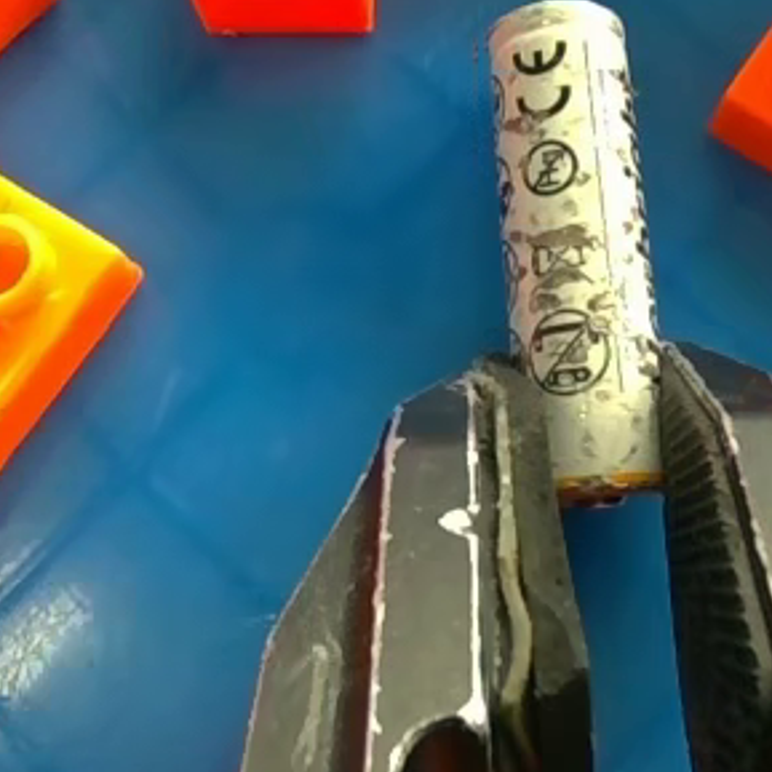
<question>The silver battery — how wide is it in reality (inches)?</question>
<answer>I'd put it at 0.5 inches.</answer>
<question>If I'm looking through this camera, how far away is the silver battery (inches)?</question>
<answer>Roughly 3.7 inches from the viewpoint.</answer>
